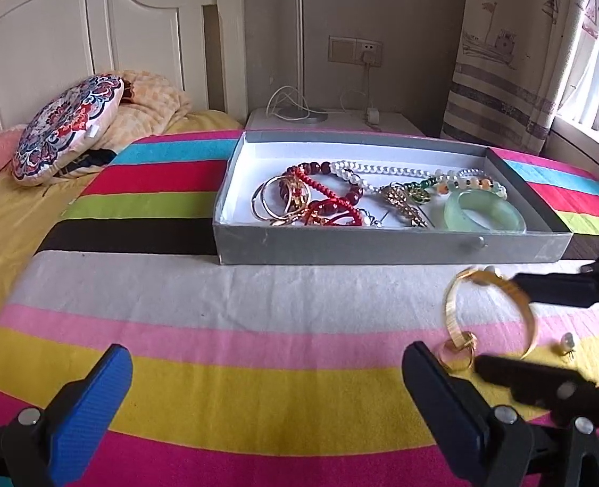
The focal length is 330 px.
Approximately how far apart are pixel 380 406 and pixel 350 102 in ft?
3.437

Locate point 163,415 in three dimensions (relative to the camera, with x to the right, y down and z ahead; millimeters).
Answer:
(-63, 82, 131)

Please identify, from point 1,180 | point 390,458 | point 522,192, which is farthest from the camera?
point 1,180

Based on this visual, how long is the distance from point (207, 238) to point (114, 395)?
0.529 feet

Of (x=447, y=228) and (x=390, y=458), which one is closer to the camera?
(x=390, y=458)

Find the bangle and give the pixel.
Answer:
(490, 314)

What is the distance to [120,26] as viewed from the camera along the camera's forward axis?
0.763 meters

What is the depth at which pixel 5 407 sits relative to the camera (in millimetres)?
112

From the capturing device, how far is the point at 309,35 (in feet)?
2.896

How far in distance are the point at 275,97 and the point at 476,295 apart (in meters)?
0.913

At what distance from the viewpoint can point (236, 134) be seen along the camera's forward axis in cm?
40.7

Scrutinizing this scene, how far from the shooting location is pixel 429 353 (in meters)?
0.099

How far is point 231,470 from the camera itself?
11.4 centimetres

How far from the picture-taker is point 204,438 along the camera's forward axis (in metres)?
0.125

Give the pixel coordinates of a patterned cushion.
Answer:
(69,136)

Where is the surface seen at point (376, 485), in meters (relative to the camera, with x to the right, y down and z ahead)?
(0.036, 0.103, 0.110)

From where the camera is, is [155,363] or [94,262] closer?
[155,363]

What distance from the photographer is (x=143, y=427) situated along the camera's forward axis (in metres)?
0.125

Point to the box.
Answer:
[375, 248]

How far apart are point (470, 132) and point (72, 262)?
2.897 feet
